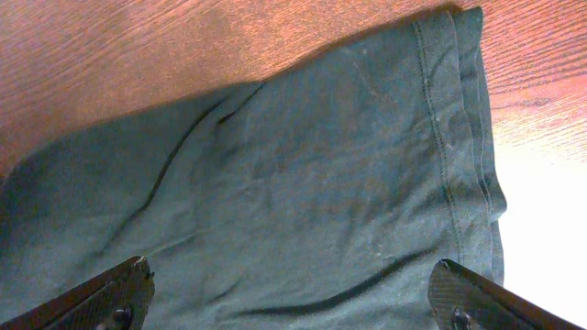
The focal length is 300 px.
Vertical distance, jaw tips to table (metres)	0.148
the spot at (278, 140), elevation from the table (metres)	0.000
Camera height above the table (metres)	0.238
